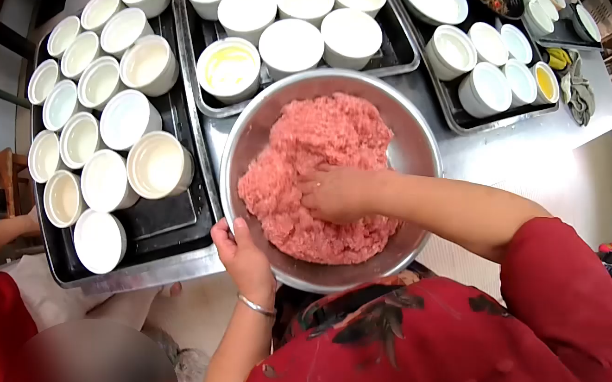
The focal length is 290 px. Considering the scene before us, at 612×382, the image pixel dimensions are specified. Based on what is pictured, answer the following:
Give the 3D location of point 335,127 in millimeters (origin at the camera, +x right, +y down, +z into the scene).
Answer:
(43, -92, 408)

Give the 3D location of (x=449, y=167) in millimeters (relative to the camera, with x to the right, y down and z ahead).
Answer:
(276, -45, 499)

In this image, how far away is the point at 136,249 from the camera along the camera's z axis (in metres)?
0.434

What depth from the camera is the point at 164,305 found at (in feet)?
4.230

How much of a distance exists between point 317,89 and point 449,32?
0.920 ft

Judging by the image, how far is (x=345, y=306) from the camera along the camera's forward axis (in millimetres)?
320

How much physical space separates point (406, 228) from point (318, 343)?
10.25 inches

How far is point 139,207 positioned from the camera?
43.7cm

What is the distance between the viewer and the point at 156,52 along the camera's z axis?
38.3 cm

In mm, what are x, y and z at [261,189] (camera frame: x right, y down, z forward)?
(-61, -2, 394)

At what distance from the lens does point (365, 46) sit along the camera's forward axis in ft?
1.310

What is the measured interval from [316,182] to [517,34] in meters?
0.585

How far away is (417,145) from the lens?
16.69 inches

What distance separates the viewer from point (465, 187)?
10.26 inches

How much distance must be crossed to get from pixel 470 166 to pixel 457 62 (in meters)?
0.206

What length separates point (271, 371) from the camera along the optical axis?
22.2 centimetres
